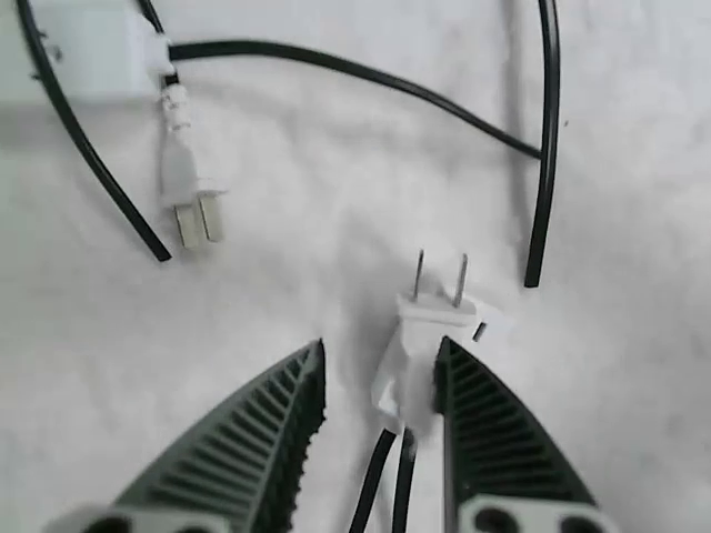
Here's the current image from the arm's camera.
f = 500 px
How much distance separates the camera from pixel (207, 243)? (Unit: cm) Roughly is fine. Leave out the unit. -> 17
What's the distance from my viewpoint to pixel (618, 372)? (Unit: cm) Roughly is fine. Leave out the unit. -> 18
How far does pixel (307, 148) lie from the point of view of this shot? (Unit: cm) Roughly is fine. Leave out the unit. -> 17
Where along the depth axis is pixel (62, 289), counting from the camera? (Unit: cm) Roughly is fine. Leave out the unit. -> 17
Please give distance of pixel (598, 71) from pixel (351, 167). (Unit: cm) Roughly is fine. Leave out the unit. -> 8
